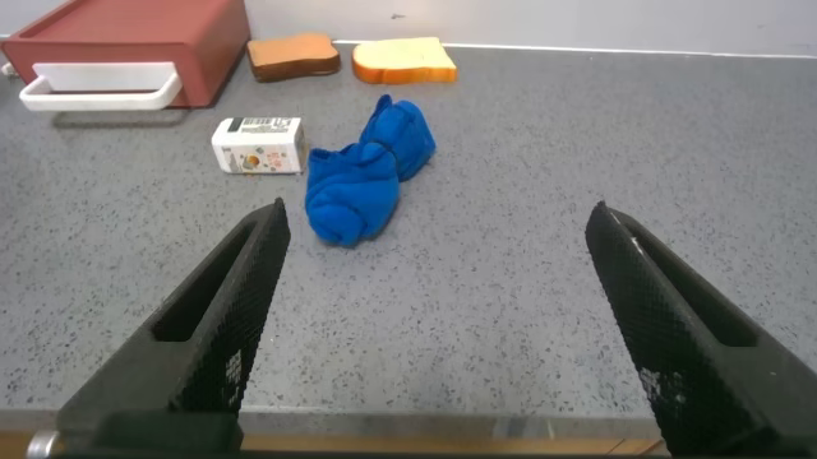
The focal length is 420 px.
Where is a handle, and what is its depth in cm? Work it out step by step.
Pixel: (95, 77)
Edge pixels: (26, 86), (180, 86)
Size in the image = 180 - 26 = 154 px
Physical size ~ 15.5 cm
Depth = focal length * physical size / size in the image = 420 * 15.5 / 154 = 42.3 cm
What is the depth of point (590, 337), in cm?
28.7
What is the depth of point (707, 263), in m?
0.34
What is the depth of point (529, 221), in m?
0.37
